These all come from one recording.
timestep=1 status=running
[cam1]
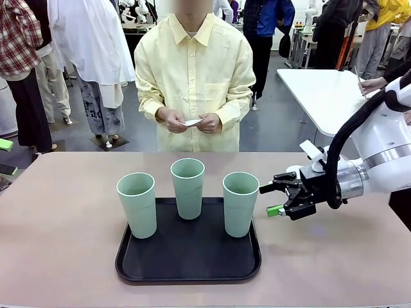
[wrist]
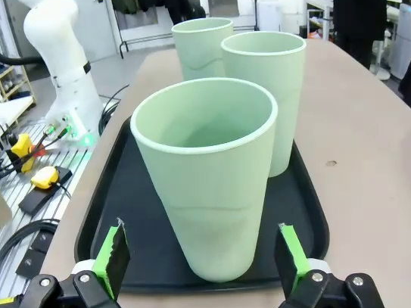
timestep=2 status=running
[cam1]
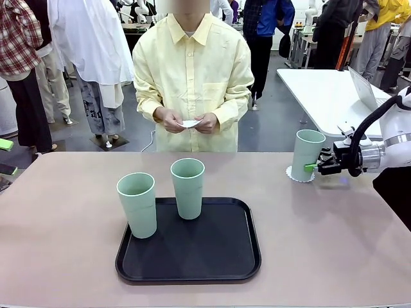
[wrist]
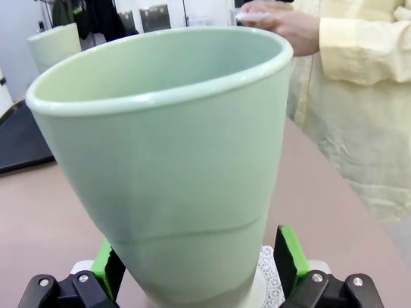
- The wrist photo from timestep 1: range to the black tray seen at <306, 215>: 10.8 inches.
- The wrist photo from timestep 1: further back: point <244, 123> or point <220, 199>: Point <244, 123>.
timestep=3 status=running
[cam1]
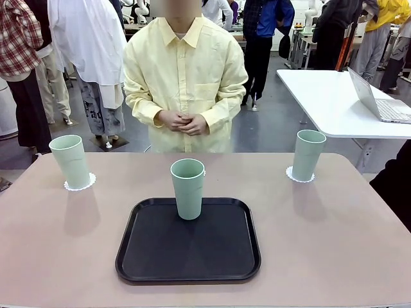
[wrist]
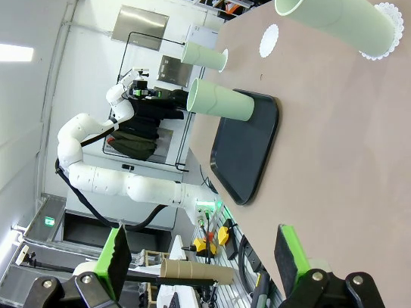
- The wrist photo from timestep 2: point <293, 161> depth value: 11.0 inches.
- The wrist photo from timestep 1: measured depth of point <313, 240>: 9.8 inches.
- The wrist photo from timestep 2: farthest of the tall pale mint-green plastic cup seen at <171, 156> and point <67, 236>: Point <67, 236>.
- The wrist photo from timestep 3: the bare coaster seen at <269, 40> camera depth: 26.2 inches.
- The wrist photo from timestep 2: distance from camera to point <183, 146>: 2.3 inches.
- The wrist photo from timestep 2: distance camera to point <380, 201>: 19.3 inches.
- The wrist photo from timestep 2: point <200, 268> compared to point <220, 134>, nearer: Point <220, 134>.
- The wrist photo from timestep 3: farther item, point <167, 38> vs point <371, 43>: Point <167, 38>.
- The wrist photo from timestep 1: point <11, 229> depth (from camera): 19.3 inches.
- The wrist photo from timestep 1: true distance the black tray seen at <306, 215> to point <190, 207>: 6.7 inches.
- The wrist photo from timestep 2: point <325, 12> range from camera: 16.5 inches.
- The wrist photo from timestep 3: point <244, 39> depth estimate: 33.2 inches.
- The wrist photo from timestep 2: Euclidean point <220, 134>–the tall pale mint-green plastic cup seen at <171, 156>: 0.4 inches.
